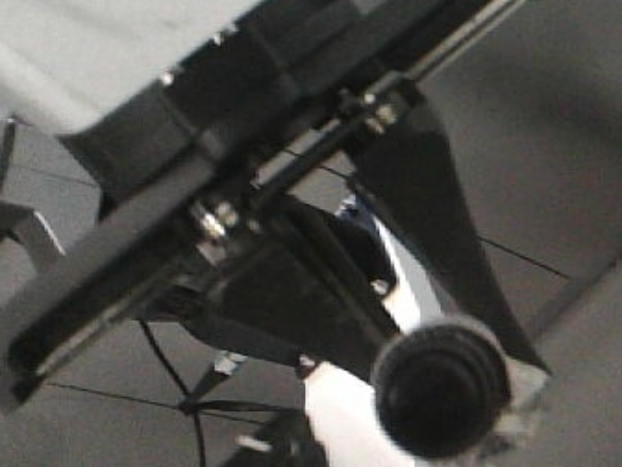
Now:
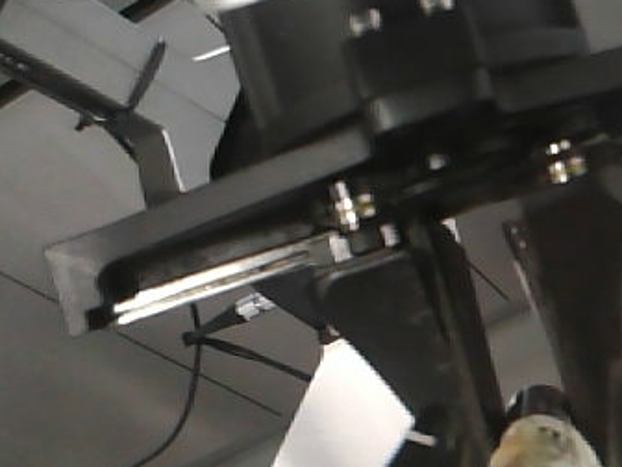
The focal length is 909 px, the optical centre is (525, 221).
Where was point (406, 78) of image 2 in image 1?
moved
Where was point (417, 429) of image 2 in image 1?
on the gripper
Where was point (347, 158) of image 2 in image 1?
moved
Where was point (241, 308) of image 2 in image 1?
[219, 365]
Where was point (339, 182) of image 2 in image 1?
moved
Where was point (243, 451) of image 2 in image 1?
out of view
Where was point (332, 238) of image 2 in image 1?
moved
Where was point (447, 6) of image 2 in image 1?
moved
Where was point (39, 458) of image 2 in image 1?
out of view
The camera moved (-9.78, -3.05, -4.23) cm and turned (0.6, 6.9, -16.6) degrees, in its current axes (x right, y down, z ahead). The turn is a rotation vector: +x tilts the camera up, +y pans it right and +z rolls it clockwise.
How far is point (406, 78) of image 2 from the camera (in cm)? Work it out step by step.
Same point in image 1: it moved, so can't triangulate
Depth by eye ≈ 15.0 cm
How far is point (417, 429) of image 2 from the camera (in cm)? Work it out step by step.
Same point in image 1: it moves with the camera, so can't triangulate
Depth by eye ≈ 10.5 cm
